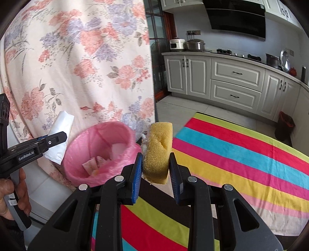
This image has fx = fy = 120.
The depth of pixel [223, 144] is 33.4 centimetres.
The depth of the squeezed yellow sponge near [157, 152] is 11.5 centimetres.
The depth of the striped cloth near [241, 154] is 28.8 centimetres.
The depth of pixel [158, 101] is 202.4 centimetres.
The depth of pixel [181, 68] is 161.9 centimetres.
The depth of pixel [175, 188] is 7.5 centimetres.
